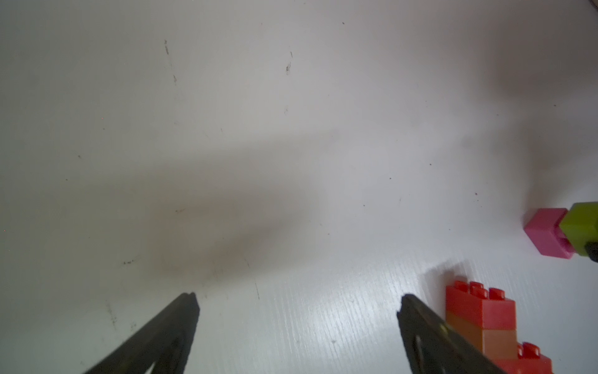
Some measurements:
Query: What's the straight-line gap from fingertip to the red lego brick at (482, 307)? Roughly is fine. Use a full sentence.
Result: The Euclidean distance from the gripper fingertips to the red lego brick at (482, 307) is 6 in.
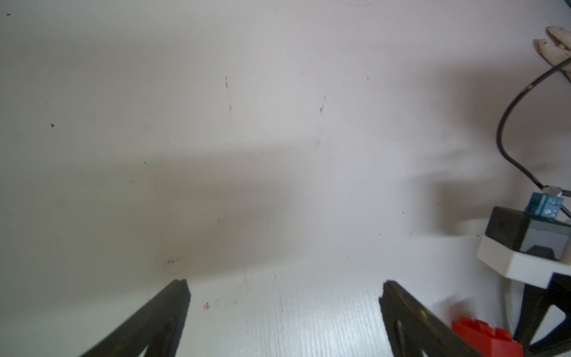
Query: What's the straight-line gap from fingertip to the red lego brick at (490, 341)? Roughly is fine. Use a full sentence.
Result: The Euclidean distance from the gripper fingertips to the red lego brick at (490, 341) is 7 in.
